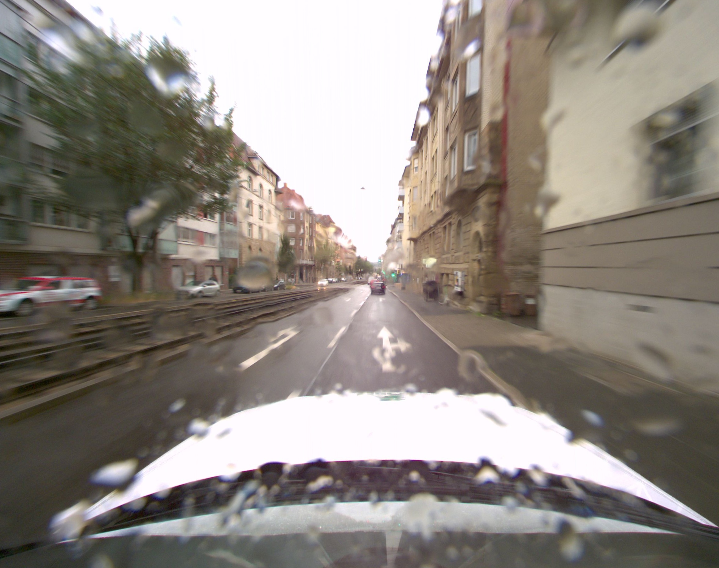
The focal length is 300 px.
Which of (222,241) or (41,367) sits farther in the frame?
(222,241)

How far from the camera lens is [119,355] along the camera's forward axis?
574 cm

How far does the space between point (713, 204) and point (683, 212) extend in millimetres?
388

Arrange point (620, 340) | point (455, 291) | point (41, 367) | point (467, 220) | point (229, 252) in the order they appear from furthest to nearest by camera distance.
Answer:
point (229, 252) → point (455, 291) → point (467, 220) → point (41, 367) → point (620, 340)

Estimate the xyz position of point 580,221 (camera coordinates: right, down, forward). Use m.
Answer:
(4.51, -1.25, 5.75)

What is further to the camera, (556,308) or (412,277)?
(412,277)

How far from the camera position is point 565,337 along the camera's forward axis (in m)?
6.32

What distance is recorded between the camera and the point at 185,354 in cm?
617

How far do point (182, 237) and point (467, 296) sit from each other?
27040 mm

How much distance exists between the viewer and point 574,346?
5.94 metres

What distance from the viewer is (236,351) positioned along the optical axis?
648cm

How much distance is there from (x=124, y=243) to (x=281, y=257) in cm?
2632

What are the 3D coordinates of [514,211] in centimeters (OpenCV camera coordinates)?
(625, -288, 1150)

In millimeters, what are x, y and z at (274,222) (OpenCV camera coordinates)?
(-14796, -10598, 52680)

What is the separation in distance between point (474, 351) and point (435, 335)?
2055 mm

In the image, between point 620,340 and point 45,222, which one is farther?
point 45,222

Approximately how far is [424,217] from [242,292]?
2100 centimetres

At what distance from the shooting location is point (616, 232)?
4866 mm

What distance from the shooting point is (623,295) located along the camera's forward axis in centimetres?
476

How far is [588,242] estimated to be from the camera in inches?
219

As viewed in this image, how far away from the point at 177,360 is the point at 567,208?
28.2 ft

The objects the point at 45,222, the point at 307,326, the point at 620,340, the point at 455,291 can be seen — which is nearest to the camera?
the point at 620,340

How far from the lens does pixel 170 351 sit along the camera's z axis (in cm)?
615
